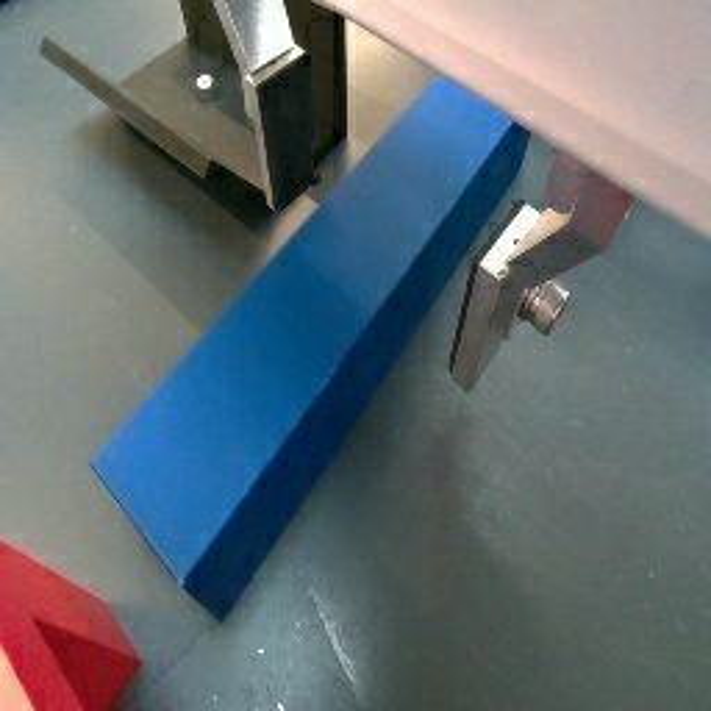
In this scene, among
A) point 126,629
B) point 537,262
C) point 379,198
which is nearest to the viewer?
point 537,262

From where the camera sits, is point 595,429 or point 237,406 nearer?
point 237,406

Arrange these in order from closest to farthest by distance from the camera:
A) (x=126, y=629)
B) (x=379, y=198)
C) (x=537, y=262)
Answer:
(x=537, y=262), (x=126, y=629), (x=379, y=198)

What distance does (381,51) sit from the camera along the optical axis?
260 millimetres

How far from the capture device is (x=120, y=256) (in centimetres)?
19.2

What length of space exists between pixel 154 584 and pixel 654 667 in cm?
14.6

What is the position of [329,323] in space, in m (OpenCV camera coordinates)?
(-0.005, -0.007, 0.128)

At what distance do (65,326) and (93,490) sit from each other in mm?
60

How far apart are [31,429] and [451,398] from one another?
15.3 cm

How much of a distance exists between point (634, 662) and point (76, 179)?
0.271 m

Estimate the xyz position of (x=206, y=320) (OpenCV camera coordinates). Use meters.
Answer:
(-0.057, -0.010, 0.175)

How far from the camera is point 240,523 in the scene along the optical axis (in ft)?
0.361

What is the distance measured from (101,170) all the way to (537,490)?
227 millimetres

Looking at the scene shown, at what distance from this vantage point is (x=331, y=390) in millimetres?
125

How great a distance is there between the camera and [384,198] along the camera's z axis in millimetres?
151

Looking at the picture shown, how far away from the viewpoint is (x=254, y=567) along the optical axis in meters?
0.130

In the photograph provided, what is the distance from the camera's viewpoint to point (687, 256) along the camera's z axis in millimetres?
185

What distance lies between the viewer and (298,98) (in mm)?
143

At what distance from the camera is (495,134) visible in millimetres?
164

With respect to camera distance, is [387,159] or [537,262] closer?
[537,262]

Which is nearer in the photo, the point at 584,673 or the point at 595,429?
the point at 584,673

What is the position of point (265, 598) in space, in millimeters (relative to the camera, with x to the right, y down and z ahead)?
(-25, 55, 130)

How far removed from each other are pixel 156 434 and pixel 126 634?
0.049 m
